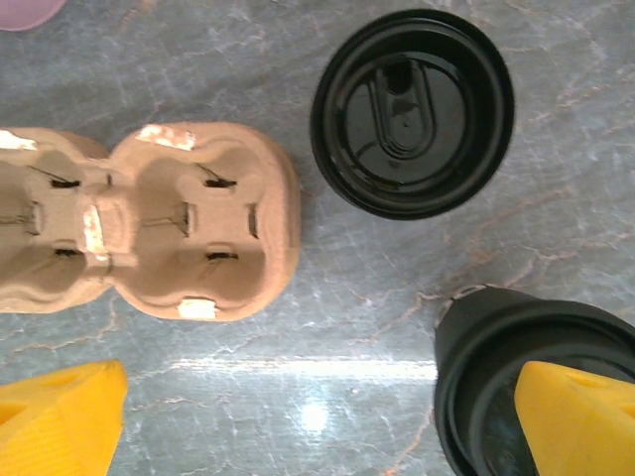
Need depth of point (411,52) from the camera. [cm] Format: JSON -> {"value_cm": 17.4}
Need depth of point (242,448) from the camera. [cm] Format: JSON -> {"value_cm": 28.6}
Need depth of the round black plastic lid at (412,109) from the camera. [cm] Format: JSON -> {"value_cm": 18.5}
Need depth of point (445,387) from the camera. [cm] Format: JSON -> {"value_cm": 15.1}
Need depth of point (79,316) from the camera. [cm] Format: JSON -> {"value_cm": 29.6}
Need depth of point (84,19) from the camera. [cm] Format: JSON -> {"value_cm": 27.6}
